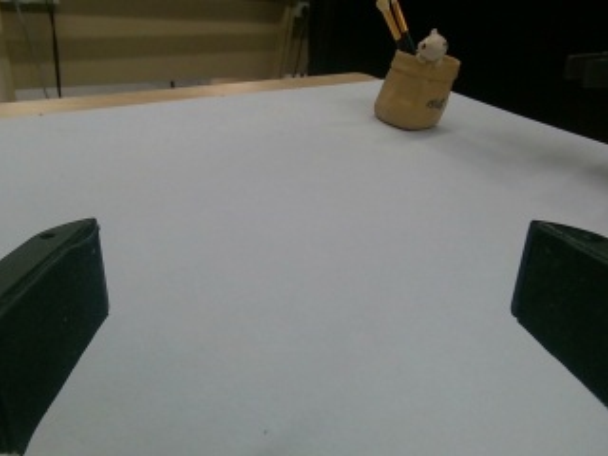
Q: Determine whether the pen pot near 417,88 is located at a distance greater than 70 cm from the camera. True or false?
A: false
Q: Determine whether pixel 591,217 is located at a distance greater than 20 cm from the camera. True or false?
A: true
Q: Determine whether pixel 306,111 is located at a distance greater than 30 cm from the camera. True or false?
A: true
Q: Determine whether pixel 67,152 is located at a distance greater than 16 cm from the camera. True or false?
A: true
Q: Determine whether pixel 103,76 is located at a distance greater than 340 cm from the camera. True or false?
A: false
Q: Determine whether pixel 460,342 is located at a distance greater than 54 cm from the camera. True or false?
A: false
